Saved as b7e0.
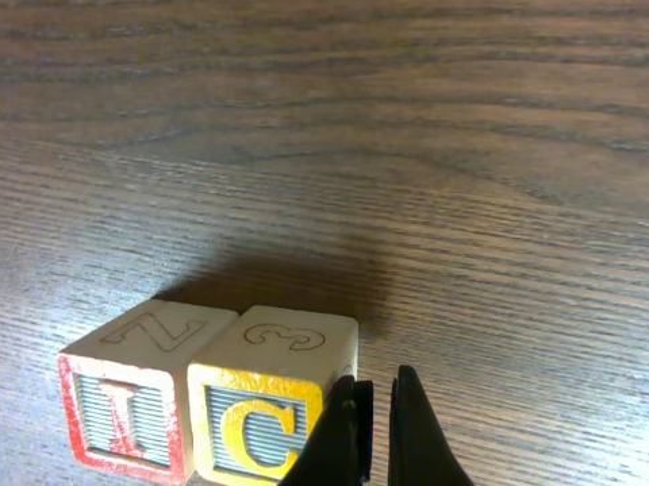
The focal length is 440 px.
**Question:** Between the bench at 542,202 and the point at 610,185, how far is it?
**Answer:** 1.3 cm.

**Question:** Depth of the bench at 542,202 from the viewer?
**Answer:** 8.9 cm.

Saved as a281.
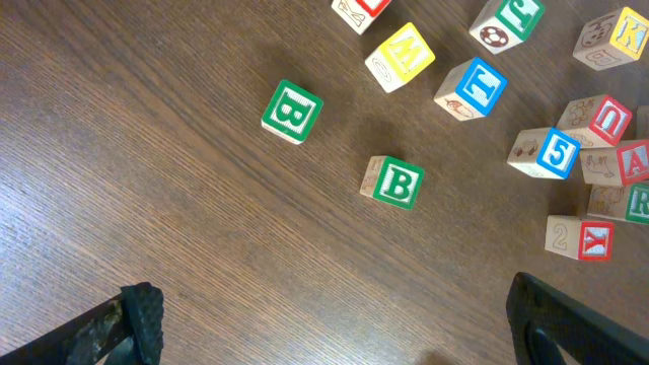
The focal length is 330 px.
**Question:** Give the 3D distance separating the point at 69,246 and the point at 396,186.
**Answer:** 22.2 cm.

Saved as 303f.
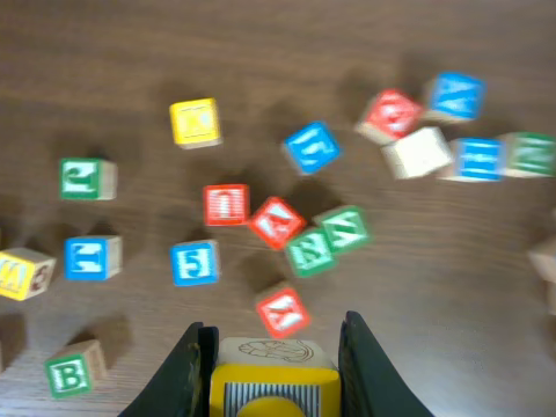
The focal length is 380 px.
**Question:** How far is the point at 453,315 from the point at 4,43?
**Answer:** 43.3 cm.

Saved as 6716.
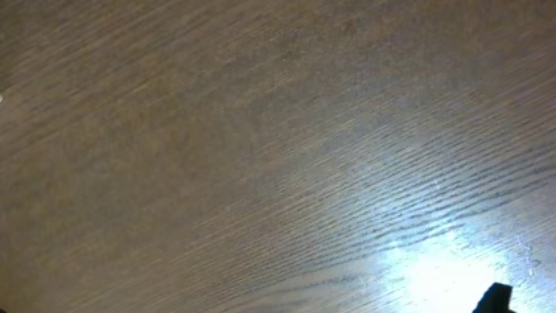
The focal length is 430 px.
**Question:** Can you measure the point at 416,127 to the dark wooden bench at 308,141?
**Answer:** 6.5 cm.

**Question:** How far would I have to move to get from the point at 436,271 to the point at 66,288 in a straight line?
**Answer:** 24.0 cm.

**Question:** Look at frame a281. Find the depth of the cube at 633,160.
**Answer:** 25.2 cm.

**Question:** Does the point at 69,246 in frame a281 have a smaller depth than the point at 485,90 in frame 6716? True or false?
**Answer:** True.

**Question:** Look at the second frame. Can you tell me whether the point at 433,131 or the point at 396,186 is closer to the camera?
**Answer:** The point at 396,186.

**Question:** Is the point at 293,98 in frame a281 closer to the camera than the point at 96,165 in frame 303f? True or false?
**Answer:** True.

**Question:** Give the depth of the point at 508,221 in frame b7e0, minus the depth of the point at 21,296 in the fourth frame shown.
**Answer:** -15.7 cm.

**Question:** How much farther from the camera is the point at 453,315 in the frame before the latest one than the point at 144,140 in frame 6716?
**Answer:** 7.9 cm.

